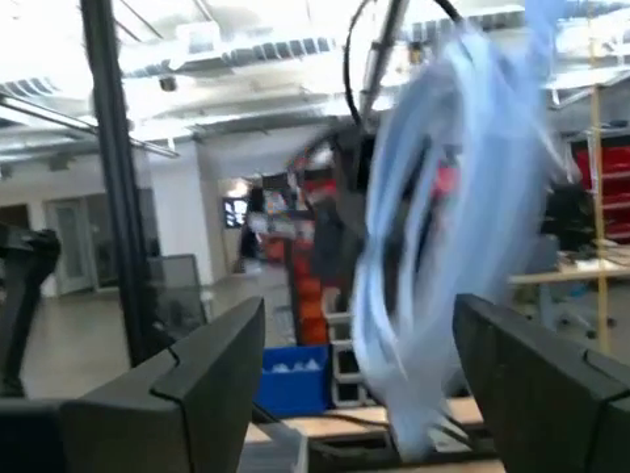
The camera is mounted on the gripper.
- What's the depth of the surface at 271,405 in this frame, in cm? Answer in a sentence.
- In camera coordinates, the surface at 271,405 has a depth of 212.7 centimetres.
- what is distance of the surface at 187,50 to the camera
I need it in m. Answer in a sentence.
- The camera sees the surface at 187,50 at a depth of 3.950 metres.
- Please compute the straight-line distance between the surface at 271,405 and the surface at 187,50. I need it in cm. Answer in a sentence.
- The actual distance between the surface at 271,405 and the surface at 187,50 is close to 331.7 centimetres.
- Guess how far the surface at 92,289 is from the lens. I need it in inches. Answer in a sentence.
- From the lens, the surface at 92,289 is about 206.6 inches away.
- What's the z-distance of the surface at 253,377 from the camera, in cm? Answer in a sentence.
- Measured from the camera, the surface at 253,377 is 9.3 centimetres away.
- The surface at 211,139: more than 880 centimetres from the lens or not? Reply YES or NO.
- NO
